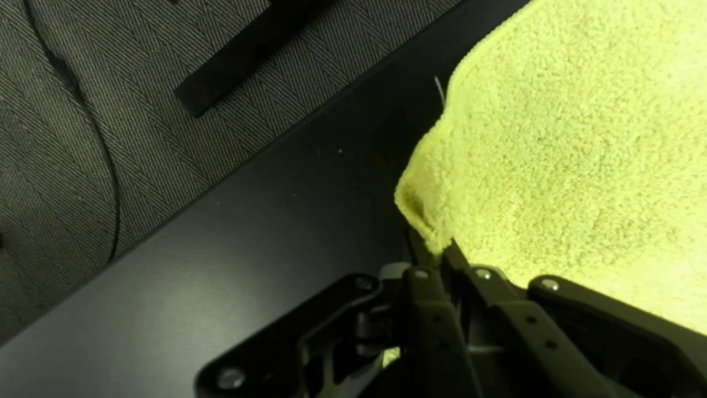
depth from camera for the surface at (25, 260)
1.056 m
How far apart, point to point, are the carpet at (166, 139) and the surface at (286, 187)?
0.910 m
How far off is the carpet at (166, 139) from whoever took this picture?
0.984 m
the surface at (233, 145) further from lens than the surface at (286, 187)
yep
Kindly provide the distance between the surface at (547, 367) and the surface at (199, 69).
1.017 m
How far does the camera sit from the surface at (199, 69)?
0.950 m
Which of the surface at (40, 225) and the surface at (679, 226) is at the greater distance from the camera?
the surface at (40, 225)
depth of the surface at (547, 367)
0.080 m
